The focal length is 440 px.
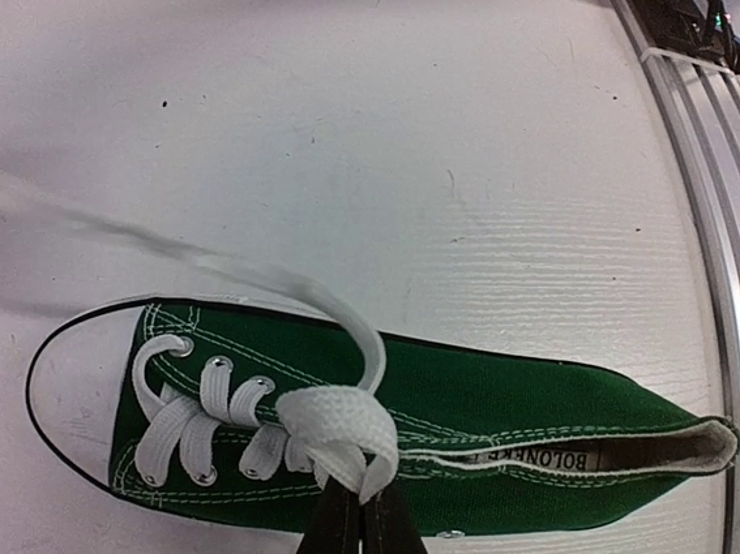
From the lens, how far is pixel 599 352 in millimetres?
185

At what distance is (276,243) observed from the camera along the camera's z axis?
0.20m

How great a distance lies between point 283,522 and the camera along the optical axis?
128 mm

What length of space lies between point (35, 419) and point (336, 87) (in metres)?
0.22

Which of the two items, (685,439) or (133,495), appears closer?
(685,439)

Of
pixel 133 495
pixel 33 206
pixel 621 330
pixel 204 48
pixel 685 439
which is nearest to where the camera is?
pixel 685 439

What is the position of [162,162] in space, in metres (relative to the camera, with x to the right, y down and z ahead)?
(-0.114, -0.062, 0.221)

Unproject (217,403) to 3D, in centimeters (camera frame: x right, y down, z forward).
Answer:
(-4.6, 3.9, 12.6)

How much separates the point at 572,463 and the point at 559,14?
0.30 m

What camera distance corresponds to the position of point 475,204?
0.21 metres

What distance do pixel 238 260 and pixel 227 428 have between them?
9.4 centimetres

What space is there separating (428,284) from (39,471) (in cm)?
21.0

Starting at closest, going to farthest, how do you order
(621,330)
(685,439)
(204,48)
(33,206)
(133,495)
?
(685,439) → (133,495) → (621,330) → (33,206) → (204,48)

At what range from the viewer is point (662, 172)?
22.1 centimetres

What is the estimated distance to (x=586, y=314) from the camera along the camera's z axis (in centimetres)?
19.1

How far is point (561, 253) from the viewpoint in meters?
0.20

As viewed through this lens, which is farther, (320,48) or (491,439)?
(320,48)

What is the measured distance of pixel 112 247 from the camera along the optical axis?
202 millimetres

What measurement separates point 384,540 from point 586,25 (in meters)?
0.35

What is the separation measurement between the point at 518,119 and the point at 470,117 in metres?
0.03

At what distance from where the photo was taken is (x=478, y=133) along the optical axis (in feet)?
0.74

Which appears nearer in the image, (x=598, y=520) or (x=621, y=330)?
(x=598, y=520)

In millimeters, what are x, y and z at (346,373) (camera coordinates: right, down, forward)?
(-8, 32, 146)
